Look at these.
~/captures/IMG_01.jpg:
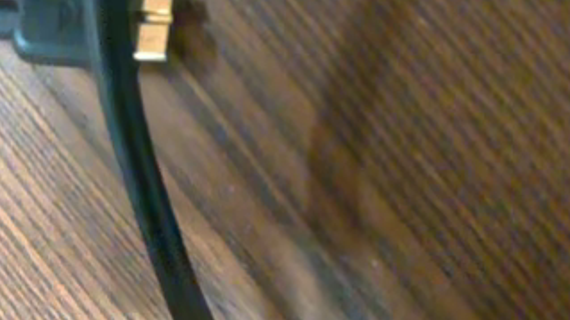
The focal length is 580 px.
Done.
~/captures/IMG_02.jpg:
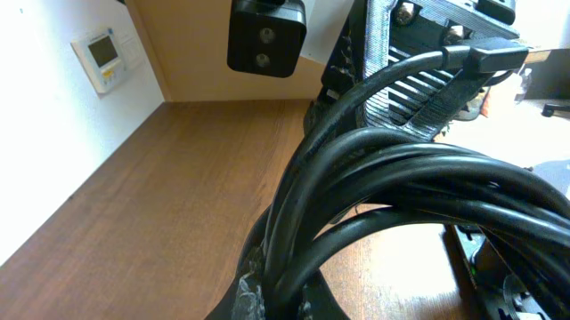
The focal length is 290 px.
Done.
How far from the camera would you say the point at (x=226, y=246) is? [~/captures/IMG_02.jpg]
0.479 m
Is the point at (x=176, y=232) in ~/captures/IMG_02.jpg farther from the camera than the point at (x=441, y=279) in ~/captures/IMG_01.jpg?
yes
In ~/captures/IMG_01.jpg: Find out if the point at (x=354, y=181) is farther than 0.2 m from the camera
no
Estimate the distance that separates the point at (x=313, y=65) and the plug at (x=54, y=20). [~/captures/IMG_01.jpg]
0.046 m
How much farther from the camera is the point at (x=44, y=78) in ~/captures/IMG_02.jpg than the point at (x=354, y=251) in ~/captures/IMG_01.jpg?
0.463 m
